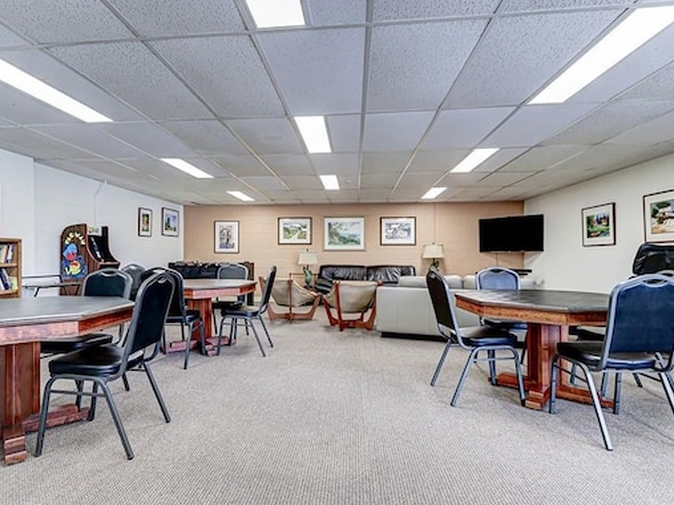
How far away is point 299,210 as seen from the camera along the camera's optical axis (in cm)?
921

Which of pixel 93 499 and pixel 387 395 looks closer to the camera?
pixel 93 499

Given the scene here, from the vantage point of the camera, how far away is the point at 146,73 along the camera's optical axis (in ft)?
8.41

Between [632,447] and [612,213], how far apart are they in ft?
15.4

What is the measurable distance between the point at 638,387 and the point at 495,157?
9.67 ft

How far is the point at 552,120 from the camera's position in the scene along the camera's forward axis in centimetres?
373

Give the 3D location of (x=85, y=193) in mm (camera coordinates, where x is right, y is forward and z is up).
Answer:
(-4132, 5914, 969)

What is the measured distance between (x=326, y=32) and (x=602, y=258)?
5876 mm

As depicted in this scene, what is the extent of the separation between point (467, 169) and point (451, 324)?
11.3 ft

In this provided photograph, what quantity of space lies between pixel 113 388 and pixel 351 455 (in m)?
2.10

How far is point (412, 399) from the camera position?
2900mm

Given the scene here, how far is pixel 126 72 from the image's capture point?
2.53 meters

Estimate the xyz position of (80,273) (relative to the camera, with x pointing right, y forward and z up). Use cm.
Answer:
(-385, 538, -31)

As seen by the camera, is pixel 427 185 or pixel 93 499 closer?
pixel 93 499

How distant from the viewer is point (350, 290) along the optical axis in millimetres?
5382

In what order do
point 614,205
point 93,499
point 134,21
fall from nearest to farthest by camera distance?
point 93,499
point 134,21
point 614,205

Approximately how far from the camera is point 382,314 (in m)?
4.99

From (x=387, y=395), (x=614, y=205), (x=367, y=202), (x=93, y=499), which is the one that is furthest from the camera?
(x=367, y=202)

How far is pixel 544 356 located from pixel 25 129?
518cm

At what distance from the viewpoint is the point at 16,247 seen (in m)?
4.22

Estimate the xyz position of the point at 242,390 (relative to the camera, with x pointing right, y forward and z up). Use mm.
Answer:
(-770, 3001, -1113)

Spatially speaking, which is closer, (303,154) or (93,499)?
(93,499)

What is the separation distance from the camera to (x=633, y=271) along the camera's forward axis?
4.88m
